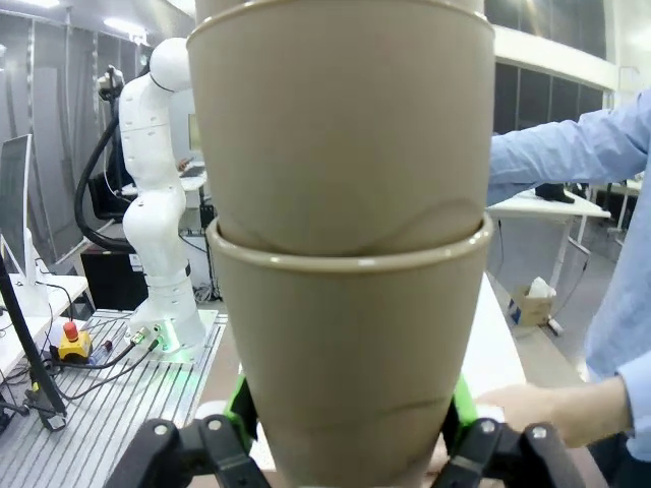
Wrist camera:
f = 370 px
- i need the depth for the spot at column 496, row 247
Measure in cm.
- around 345.8 cm
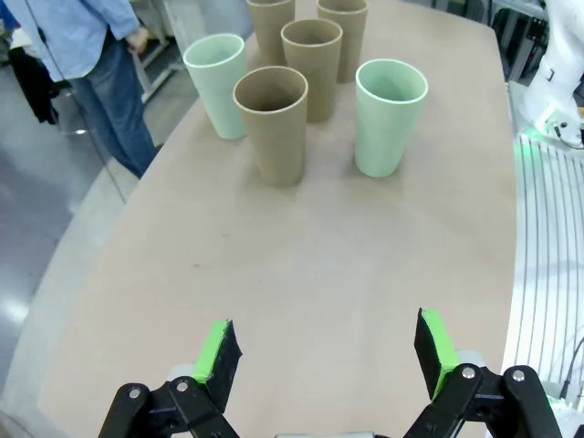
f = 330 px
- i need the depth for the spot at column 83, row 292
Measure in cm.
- around 41.5 cm
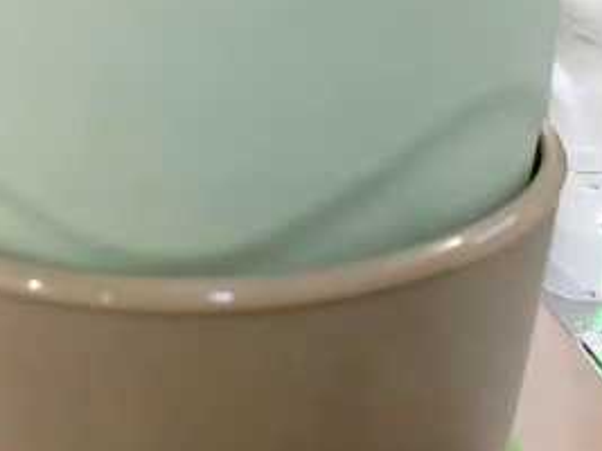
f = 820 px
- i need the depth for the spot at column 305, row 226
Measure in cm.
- around 6.6 cm
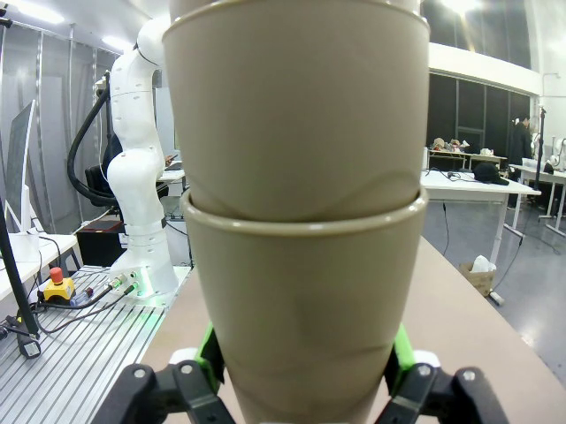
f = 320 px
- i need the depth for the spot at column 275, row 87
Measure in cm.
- around 5.8 cm
